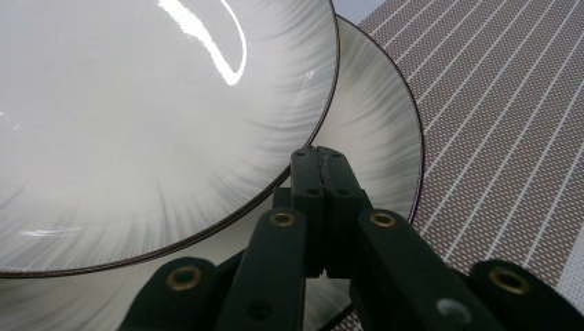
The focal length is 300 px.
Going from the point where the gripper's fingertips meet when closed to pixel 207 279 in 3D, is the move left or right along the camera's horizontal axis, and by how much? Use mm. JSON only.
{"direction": "left", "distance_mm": 25}

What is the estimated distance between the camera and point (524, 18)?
0.644ft

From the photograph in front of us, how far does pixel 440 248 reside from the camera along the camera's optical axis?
0.124 meters

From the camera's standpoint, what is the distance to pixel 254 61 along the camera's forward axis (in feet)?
0.572

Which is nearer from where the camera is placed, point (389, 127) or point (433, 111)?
point (389, 127)

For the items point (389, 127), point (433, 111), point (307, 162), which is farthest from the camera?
point (433, 111)

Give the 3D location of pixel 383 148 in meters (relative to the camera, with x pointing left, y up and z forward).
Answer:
(-0.039, 0.007, 0.125)

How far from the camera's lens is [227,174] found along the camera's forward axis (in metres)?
0.137

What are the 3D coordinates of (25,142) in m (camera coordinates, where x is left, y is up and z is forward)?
(0.133, 0.011, 0.148)

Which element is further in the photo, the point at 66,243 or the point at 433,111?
the point at 433,111

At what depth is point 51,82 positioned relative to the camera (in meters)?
0.171

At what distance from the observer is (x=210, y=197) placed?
0.419ft

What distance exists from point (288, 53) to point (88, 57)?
0.121m

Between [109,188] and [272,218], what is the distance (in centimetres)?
9.6

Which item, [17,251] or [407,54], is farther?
[407,54]

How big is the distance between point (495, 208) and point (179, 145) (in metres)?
0.150

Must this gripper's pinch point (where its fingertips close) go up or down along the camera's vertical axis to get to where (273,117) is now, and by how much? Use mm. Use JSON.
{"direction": "up", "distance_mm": 31}

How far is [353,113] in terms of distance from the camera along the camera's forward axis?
14.4 cm

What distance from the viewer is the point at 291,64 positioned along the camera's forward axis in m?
0.166

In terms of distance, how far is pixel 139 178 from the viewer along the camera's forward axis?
135 mm

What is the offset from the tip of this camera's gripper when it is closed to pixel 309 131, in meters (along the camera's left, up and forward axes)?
(0.001, 0.022, 0.026)

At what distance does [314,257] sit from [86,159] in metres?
0.125

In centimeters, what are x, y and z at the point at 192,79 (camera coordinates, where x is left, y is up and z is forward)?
(5.7, 4.9, 17.2)

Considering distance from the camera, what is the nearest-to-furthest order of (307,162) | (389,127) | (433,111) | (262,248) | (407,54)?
(262,248) < (307,162) < (389,127) < (433,111) < (407,54)

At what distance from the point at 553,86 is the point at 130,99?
23.7 centimetres

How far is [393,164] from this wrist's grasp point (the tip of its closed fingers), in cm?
3.2

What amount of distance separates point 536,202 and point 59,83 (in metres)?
0.254
